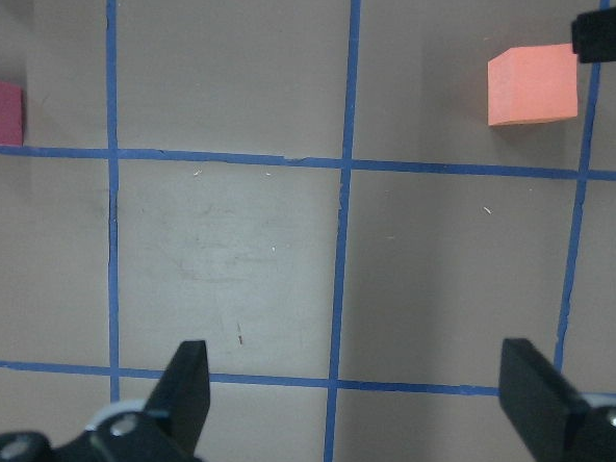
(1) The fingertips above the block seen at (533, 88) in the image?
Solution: No.
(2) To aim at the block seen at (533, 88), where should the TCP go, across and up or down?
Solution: Right 16.9 cm and up 10.5 cm.
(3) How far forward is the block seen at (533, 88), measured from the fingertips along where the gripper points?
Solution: Approximately 29.6 cm.
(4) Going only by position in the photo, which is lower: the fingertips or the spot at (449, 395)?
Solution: The spot at (449, 395).
